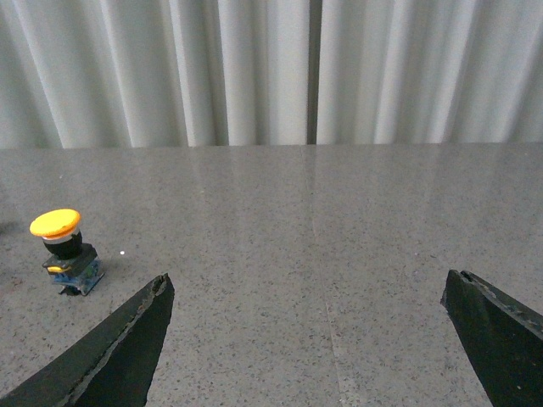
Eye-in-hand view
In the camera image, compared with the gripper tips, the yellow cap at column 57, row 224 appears higher.
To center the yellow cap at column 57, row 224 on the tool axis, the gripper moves 0.193 meters to the left and 0.087 meters down.
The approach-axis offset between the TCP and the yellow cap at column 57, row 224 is 0.165 meters.
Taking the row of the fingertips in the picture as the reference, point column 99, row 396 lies below it.
